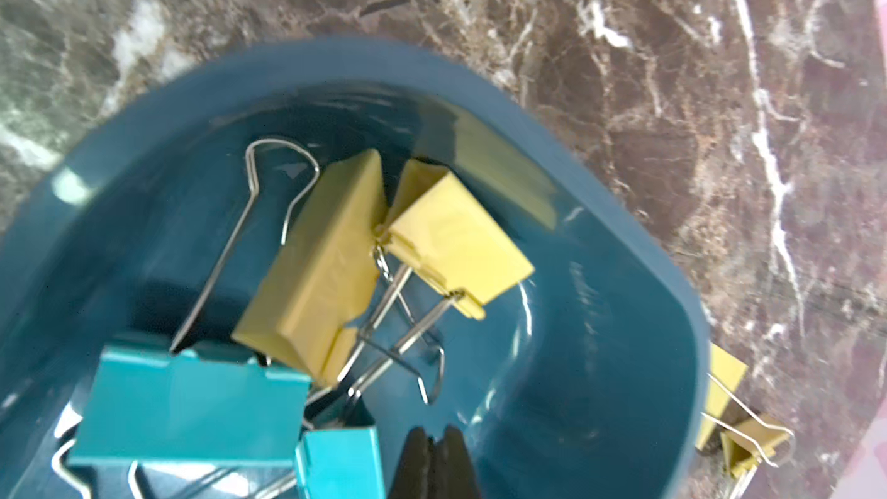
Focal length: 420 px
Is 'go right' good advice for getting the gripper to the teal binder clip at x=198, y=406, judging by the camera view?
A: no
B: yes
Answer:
A: no
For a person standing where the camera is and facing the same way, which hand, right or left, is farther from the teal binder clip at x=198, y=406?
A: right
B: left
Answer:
A: right
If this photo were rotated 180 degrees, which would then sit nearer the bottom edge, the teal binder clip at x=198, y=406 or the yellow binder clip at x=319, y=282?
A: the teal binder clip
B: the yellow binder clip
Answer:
B: the yellow binder clip
